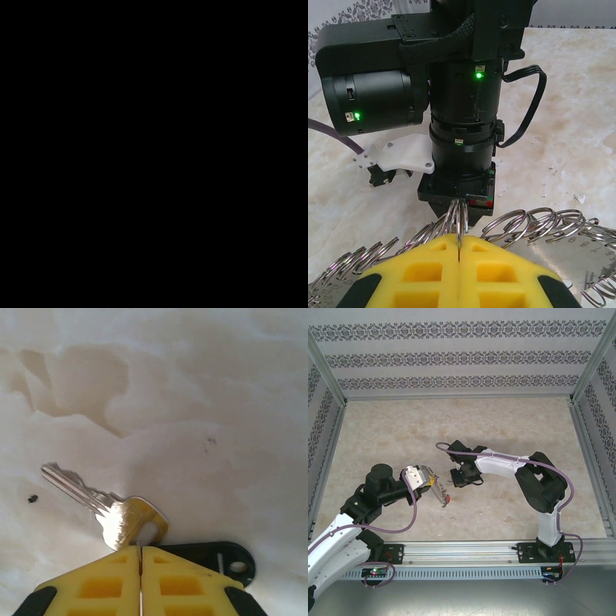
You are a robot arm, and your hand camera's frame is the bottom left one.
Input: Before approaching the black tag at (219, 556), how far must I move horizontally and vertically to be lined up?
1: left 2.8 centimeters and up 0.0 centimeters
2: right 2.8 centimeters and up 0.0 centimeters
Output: 2
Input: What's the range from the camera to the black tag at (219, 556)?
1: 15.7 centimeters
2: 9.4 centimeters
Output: 2
